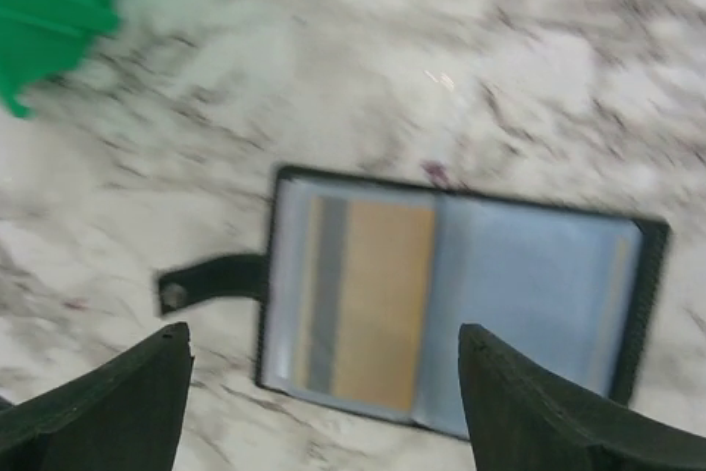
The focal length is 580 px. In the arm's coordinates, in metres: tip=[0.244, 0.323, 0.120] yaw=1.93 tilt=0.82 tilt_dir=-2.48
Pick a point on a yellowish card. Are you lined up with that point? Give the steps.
Yellowish card: pixel (380, 307)
Where the gripper would land if it went straight down: (401, 290)
Offset right in the picture ≈ -0.009 m
Offset up in the picture ≈ -0.008 m
Picture right, in the arm's axes = (cos(yaw), sin(yaw)) = (cos(1.93), sin(1.93)) = (-0.352, 0.936)
Picture up, in the arm's axes = (-sin(yaw), cos(yaw)) = (-0.936, -0.352)
Move = offset right × picture right + offset up × picture up = -0.009 × (-0.352, 0.936) + (-0.008) × (-0.936, -0.352) = (0.011, -0.006) m
New position = tip + move = (0.244, 0.323) + (0.011, -0.006) = (0.255, 0.317) m
Length of the move = √(0.011² + (-0.006)²) = 0.013 m
Lined up (within 0.02 m)? 0.013 < 0.02, so yes
